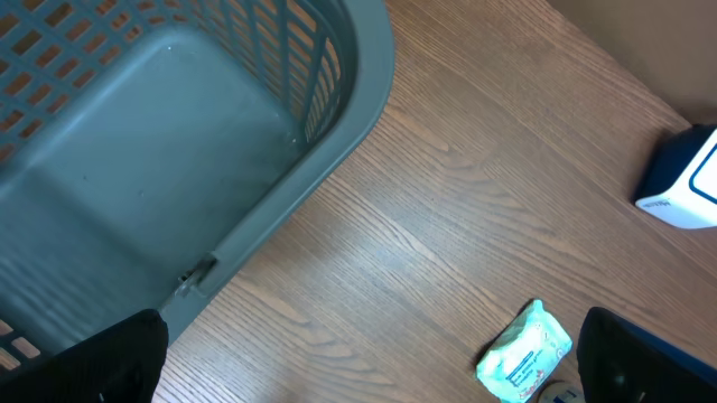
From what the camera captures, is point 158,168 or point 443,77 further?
point 443,77

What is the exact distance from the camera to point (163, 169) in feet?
1.419

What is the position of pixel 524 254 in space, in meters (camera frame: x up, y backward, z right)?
(-0.068, -0.482, 0.219)

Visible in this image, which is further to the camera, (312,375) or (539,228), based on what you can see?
(539,228)

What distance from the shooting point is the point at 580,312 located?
1.597ft

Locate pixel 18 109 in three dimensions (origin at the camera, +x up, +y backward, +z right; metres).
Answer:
(0.094, -0.358, -0.340)

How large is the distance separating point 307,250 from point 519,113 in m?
0.336

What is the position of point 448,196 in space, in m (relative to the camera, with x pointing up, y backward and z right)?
(0.009, -0.475, 0.115)

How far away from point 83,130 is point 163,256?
0.176 m

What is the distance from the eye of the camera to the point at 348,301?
454mm

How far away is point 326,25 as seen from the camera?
8.30 inches

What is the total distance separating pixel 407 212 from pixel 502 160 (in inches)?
5.83

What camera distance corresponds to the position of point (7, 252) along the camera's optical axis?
408 mm

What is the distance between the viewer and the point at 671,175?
0.458 metres

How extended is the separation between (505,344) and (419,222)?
0.186m

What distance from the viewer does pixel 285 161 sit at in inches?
17.67

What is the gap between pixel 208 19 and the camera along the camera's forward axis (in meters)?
0.383

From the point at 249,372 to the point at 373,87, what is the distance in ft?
1.289

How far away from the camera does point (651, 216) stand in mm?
506

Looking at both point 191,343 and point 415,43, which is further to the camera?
point 415,43

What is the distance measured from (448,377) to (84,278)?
1.491 ft
